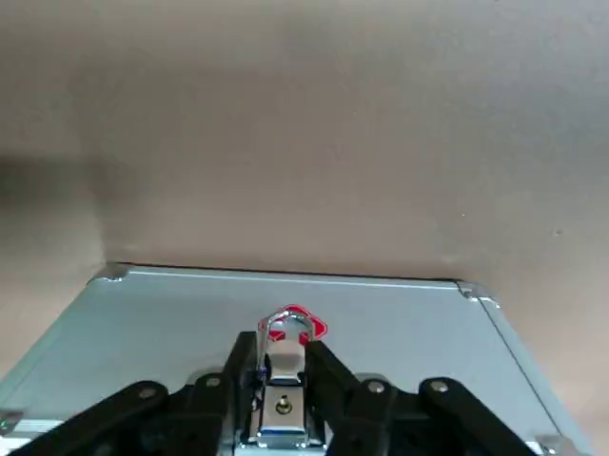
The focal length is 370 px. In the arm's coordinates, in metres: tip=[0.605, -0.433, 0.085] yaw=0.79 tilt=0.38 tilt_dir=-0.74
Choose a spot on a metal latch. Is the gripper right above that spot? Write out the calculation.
Metal latch: pixel (284, 404)
Spot straight below the gripper: (286, 352)
Gap right in the picture: about -0.001 m
Gap up in the picture: about -0.004 m
Picture right, in the arm's axes = (cos(yaw), sin(yaw)) = (cos(0.79), sin(0.79)) = (0.704, 0.710)
Picture up, in the arm's axes = (-sin(yaw), cos(yaw)) = (-0.710, 0.704)
Move = gap right * picture right + gap up * picture up = -0.001 * (0.704, 0.710) + (-0.004) * (-0.710, 0.704) = (0.002, -0.004) m
Target = tip + move = (0.605, -0.433) + (0.002, -0.004) = (0.607, -0.437) m
Distance to move = sqrt(0.002^2 + (-0.004)^2) = 0.004 m
Lined up (within 0.02 m)? 0.004 < 0.02, so yes
